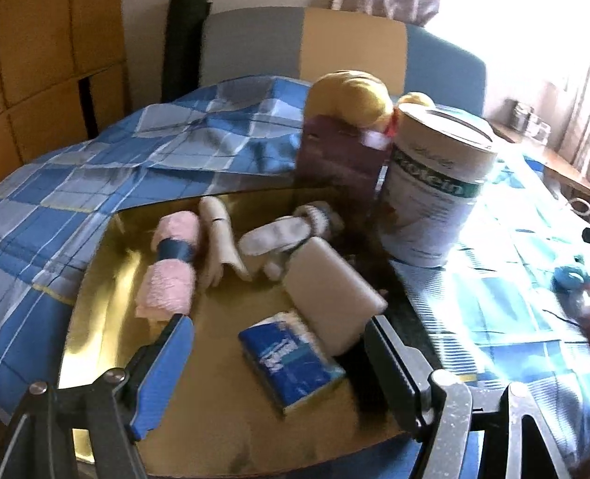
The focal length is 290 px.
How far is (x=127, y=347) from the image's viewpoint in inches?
8.47

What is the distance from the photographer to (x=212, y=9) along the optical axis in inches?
35.46

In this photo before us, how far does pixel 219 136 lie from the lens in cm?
54.7

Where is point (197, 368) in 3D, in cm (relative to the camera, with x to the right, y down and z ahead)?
(-7.9, 10.7, 21.0)

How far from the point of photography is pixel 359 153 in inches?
11.92

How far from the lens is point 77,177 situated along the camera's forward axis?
1.442 feet

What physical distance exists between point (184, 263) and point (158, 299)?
1.77 inches

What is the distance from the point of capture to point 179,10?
2.624ft

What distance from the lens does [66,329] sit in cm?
21.4

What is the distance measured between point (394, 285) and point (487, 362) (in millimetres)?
138

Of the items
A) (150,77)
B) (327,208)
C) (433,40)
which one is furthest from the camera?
(150,77)

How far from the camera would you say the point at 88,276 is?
8.43 inches

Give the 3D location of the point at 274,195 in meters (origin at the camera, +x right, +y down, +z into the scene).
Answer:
(-0.024, -0.052, 0.340)

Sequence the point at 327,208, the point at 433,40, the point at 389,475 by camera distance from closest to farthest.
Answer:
1. the point at 389,475
2. the point at 327,208
3. the point at 433,40

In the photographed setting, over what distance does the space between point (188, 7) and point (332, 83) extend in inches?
38.02

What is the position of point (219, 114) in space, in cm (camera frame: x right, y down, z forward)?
(-18.3, -30.9, 64.0)

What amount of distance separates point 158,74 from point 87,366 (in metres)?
1.356

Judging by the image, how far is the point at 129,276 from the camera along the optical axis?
277 mm

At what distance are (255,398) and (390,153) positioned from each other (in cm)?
27.7

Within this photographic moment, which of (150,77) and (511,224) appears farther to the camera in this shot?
(150,77)

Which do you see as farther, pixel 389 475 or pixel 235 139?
pixel 235 139

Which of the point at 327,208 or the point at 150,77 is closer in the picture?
the point at 327,208

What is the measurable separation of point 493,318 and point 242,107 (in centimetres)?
70.4
